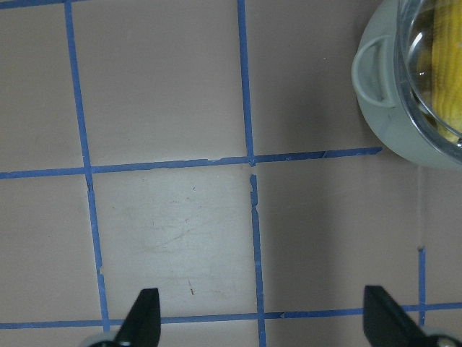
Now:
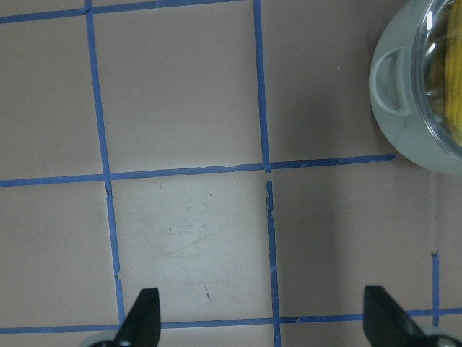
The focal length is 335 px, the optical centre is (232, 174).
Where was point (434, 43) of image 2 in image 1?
[421, 33]
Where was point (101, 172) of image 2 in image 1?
[81, 165]
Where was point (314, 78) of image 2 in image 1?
[299, 69]
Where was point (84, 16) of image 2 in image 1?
[62, 5]
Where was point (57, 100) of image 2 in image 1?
[35, 91]
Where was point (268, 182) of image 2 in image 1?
[252, 176]
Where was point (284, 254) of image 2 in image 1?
[269, 249]
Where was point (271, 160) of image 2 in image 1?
[255, 154]
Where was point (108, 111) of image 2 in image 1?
[88, 103]
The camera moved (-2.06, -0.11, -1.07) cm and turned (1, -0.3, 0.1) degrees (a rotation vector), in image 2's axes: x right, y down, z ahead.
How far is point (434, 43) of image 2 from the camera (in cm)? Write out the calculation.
In image 1: (421, 33)
Lens distortion: small
With the camera's turn undone = (421, 33) rotated by (-1, 0.3, -0.1) degrees = (422, 39)
Disparity in x = 422 − 434 = -12 px
Pixels from centre = 422 − 232 = 190 px
Depth = (focal length × move right − pixels from centre × move ahead) / disparity = (335 × (-2.06) − 190 × (-1.07)) / (-12) = (-690.1 − (-203.3)) / (-12) = -486.8 / (-12) = 40.6 cm
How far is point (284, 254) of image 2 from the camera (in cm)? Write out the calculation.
In image 1: (269, 249)
Lens distortion: small
With the camera's turn undone = (269, 249) rotated by (-1, 0.3, -0.1) degrees = (271, 255)
Disparity in x = 271 − 284 = -13 px
Pixels from centre = 271 − 232 = 39 px
Depth = (focal length × move right − pixels from centre × move ahead) / disparity = (335 × (-2.06) − 39 × (-1.07)) / (-13) = (-690.1 − (-41.73)) / (-13) = -648.37 / (-13) = 49.9 cm
